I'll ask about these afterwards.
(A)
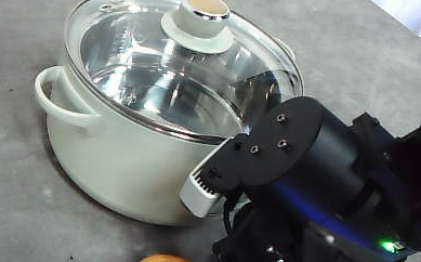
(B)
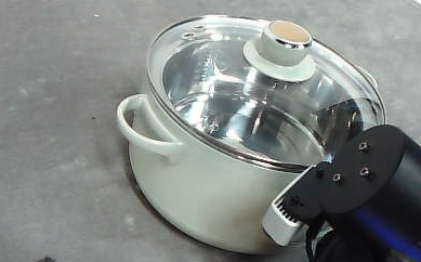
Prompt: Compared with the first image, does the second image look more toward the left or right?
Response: Left

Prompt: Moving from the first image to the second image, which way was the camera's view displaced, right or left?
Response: Left

